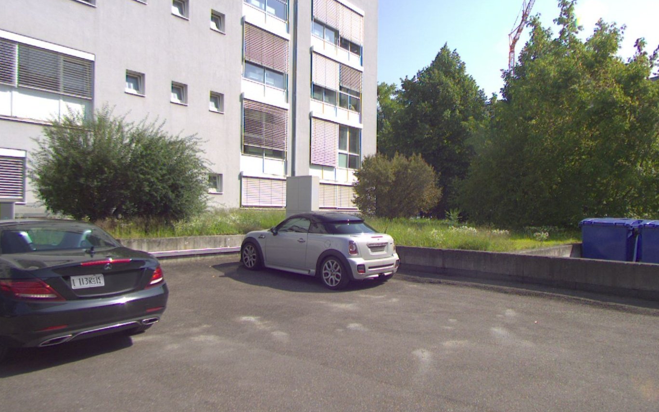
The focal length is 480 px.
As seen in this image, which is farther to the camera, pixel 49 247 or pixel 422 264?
pixel 422 264

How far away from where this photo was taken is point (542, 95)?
20205 millimetres

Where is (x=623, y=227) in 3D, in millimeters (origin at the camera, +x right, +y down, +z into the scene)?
(7260, 507, 11750)

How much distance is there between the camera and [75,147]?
10.9m

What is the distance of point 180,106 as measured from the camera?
17330mm

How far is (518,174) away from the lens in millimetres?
17716

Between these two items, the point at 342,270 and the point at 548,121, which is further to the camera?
the point at 548,121

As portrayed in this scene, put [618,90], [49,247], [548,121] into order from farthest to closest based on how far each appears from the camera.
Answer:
[548,121] > [618,90] > [49,247]

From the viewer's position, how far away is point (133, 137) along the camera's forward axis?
37.3 ft

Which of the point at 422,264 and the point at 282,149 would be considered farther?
the point at 282,149

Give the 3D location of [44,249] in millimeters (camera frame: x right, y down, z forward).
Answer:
(-2788, 407, 4708)

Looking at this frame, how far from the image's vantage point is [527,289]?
8.27 metres

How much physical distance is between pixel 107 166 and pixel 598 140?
15.4m

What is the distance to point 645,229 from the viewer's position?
11423mm

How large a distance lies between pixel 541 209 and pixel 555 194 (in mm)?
672

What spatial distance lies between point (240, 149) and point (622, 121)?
44.6 feet

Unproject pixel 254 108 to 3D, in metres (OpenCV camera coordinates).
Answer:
(-3.64, -4.58, 23.35)

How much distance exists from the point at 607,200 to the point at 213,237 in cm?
1434

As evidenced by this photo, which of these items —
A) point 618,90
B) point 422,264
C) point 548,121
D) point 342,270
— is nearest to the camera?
point 342,270

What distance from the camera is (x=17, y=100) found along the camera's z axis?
43.8 feet

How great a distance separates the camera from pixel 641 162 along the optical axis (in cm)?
1638

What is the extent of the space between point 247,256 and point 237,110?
10246mm

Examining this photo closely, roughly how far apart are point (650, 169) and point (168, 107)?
54.7 feet
